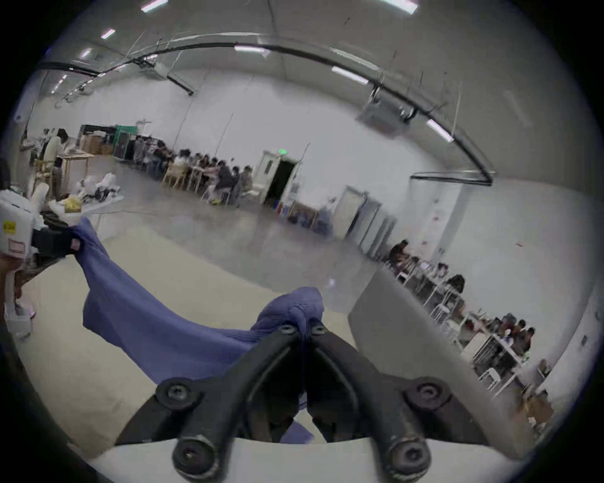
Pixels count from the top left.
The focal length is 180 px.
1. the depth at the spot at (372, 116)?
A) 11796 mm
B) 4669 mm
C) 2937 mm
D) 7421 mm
C) 2937 mm
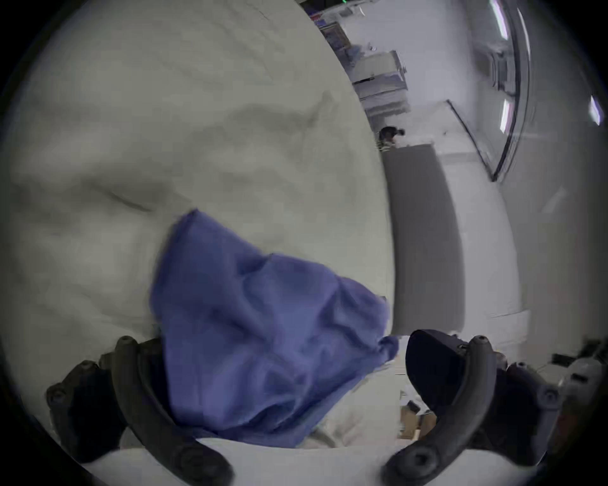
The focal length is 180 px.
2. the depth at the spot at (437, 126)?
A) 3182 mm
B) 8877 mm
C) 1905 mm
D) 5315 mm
D) 5315 mm
